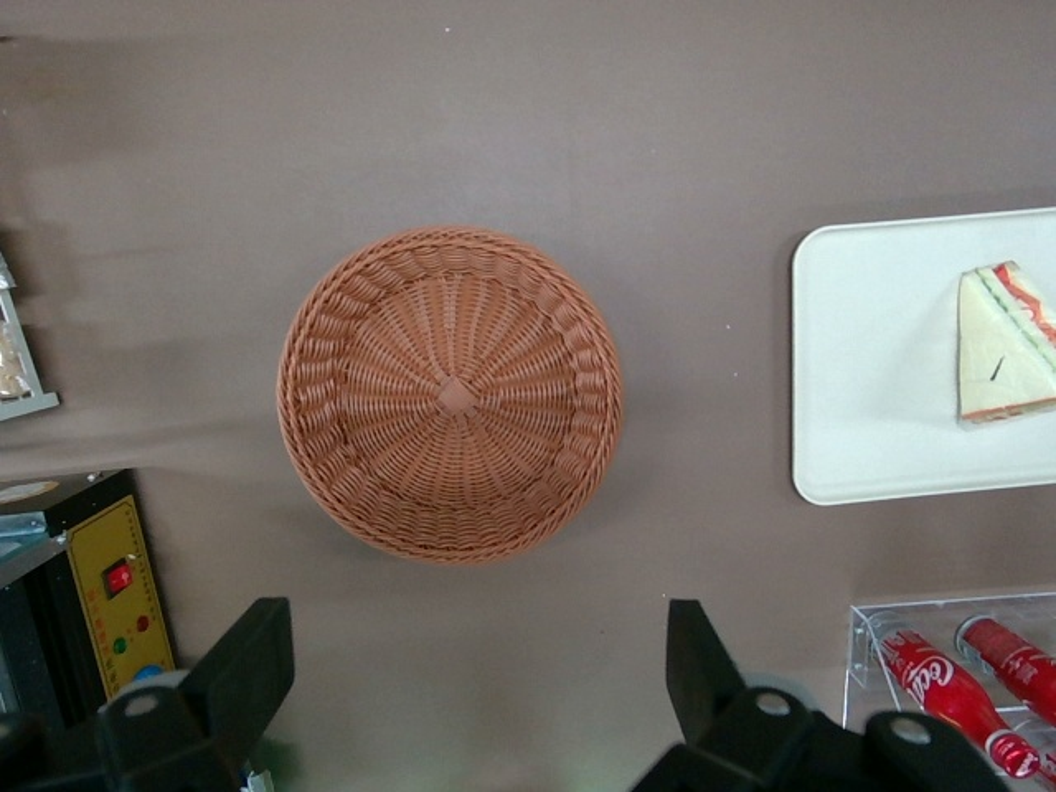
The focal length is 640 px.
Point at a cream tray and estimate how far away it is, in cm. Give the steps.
Pixel: (860, 363)
Edge pixels: (923, 220), (923, 494)
Size in pixels = 494 − 220 = 274 px
True size ≈ 26.4 cm
Distance from the camera = focal length × true size / size in pixels = 640 × 26.4 / 274 = 61.7 cm
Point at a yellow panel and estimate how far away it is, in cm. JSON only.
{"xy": [116, 596], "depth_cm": 55.1}
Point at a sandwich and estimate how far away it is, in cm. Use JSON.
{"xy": [1005, 345], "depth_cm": 55.2}
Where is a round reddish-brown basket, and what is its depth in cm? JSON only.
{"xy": [449, 393], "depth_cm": 58.7}
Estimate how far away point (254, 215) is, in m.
0.563
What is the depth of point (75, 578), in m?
0.503
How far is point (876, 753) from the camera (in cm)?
9.4
